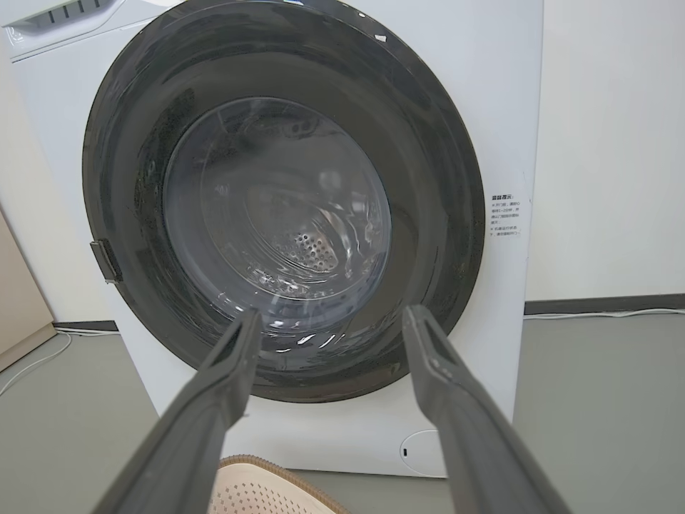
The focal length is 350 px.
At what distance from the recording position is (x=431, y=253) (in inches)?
14.20

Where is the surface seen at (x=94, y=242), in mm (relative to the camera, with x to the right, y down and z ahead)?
(-318, -19, 436)

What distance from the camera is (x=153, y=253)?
456 millimetres

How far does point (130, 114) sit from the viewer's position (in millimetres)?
383

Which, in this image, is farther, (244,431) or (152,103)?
(244,431)

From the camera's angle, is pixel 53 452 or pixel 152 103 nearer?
pixel 152 103

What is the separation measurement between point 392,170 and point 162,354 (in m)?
0.435

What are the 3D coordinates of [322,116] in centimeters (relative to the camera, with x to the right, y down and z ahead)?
(-2.1, -14.9, 37.3)

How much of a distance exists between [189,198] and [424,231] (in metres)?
0.304

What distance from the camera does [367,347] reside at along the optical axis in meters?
0.422

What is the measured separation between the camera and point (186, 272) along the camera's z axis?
47.0cm

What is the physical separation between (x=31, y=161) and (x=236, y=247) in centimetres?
80.0

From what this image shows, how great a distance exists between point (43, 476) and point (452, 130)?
2.859ft

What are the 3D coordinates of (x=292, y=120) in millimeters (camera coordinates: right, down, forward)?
(-56, -153, 393)

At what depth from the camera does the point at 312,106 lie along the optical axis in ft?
1.159

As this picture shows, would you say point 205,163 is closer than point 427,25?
No

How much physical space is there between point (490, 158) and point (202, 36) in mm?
303

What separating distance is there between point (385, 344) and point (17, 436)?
2.755ft

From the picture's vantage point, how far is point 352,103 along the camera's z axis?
12.91 inches

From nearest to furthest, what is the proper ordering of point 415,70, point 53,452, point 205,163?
1. point 415,70
2. point 205,163
3. point 53,452

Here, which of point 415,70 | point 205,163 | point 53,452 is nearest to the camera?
point 415,70

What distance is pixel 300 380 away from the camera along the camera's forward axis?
45.7cm

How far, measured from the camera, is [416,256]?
0.368 m
